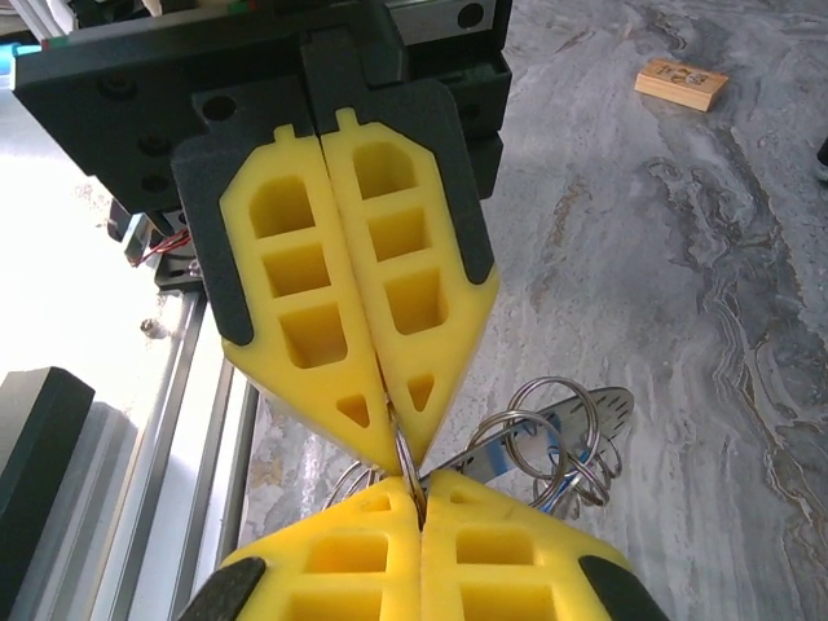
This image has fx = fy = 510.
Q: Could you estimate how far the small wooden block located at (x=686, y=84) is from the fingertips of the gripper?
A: 41.2 centimetres
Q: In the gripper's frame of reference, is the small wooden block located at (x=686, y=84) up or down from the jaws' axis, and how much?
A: 6.5 centimetres up
